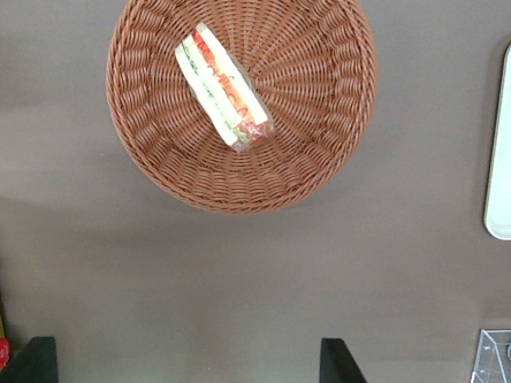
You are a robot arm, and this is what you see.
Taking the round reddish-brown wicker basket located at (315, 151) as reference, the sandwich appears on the left side in the photo.
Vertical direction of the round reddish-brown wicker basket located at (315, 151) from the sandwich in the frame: down
